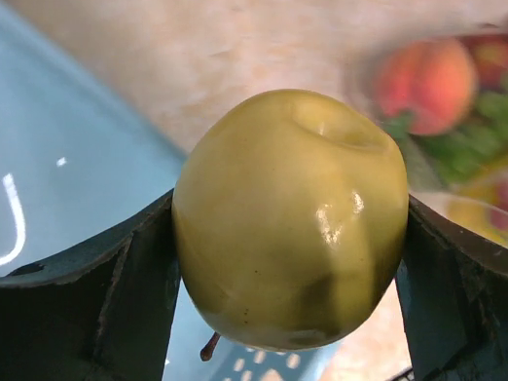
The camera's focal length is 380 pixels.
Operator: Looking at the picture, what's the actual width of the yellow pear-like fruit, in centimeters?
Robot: Roughly 6.6 cm
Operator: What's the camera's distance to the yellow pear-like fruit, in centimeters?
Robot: Roughly 8.9 cm
